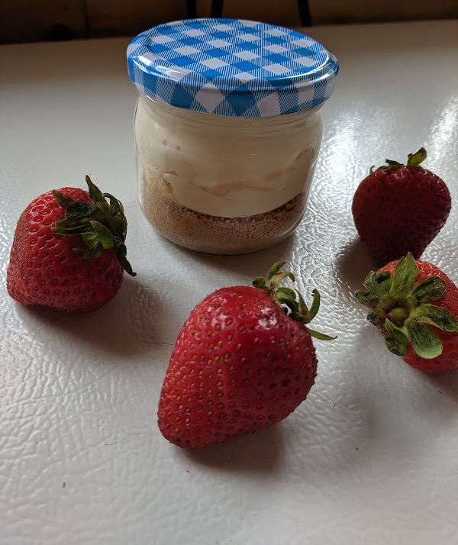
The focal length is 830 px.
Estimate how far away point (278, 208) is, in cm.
28.9
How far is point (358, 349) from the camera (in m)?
0.275
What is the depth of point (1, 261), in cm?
29.4
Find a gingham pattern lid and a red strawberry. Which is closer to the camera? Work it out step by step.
Gingham pattern lid: at (231, 67), depth ≈ 26.2 cm
Red strawberry: at (239, 363), depth ≈ 22.6 cm
Depths: 22.6 < 26.2
Closer: red strawberry
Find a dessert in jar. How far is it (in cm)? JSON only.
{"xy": [226, 130], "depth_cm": 26.5}
